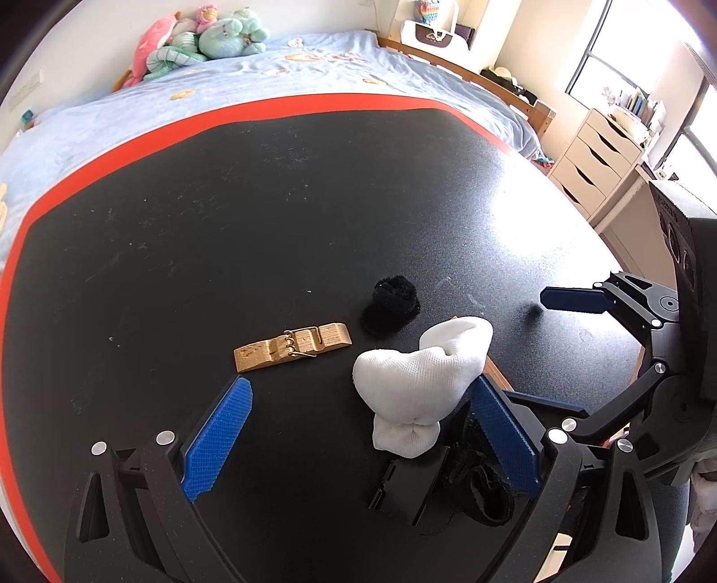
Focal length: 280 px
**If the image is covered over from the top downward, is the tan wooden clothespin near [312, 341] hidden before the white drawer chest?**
No

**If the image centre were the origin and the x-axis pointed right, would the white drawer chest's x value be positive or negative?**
Positive

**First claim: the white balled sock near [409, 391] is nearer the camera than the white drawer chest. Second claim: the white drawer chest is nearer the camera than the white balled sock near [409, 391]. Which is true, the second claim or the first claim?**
The first claim

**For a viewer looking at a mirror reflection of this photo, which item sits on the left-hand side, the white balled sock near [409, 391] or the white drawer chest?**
The white drawer chest

